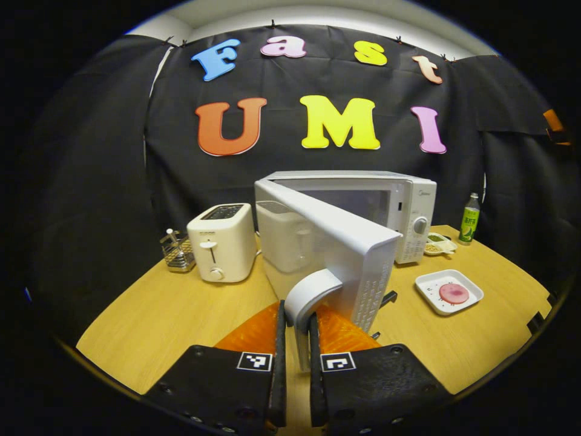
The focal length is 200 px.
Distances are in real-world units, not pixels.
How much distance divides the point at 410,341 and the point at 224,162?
0.864 m

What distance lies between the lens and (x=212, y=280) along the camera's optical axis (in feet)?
1.376

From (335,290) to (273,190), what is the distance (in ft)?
0.582

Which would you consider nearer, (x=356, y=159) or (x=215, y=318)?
(x=215, y=318)

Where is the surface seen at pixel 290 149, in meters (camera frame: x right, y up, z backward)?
(-0.002, 0.325, -0.760)

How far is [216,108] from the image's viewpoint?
0.680 metres

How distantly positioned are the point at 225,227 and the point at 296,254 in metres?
0.236

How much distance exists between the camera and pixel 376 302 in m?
0.123

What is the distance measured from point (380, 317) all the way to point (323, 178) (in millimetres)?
337

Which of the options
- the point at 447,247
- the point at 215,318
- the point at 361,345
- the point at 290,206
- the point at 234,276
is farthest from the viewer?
the point at 447,247

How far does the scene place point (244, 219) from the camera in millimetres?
465

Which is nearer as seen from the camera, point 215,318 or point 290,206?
point 290,206

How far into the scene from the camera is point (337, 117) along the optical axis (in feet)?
2.400

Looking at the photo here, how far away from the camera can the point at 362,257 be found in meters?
0.100

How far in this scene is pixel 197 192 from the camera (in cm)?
76.2

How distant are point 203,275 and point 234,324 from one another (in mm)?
172

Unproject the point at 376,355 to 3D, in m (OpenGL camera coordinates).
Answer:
(0.037, -0.069, -0.058)

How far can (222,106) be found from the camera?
0.682 meters

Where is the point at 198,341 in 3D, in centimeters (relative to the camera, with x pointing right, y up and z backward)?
(-16.5, -24.1, -24.3)

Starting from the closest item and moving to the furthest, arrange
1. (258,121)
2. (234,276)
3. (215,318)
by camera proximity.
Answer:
(215,318) < (234,276) < (258,121)

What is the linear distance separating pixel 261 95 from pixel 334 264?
0.881 m

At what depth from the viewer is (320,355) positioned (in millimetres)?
66

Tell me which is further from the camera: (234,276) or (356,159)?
(356,159)
